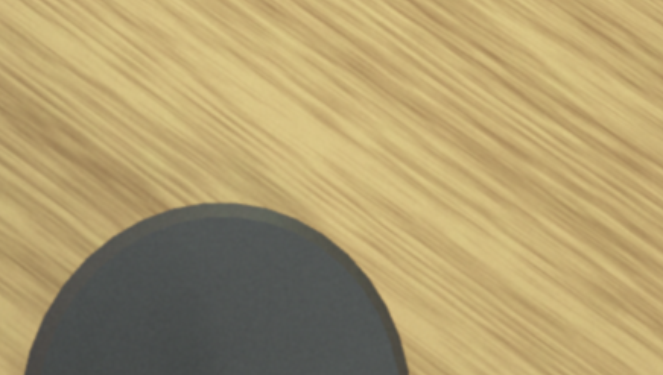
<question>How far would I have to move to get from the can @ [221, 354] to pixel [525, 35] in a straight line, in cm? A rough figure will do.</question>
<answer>It's about 15 cm.</answer>
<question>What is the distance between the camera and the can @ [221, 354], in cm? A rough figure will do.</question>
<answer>It's 14 cm away.</answer>
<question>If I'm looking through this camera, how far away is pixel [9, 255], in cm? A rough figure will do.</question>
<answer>About 16 cm.</answer>
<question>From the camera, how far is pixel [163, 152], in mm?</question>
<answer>I'd say 177 mm.</answer>
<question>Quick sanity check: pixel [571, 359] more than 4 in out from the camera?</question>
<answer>Yes</answer>
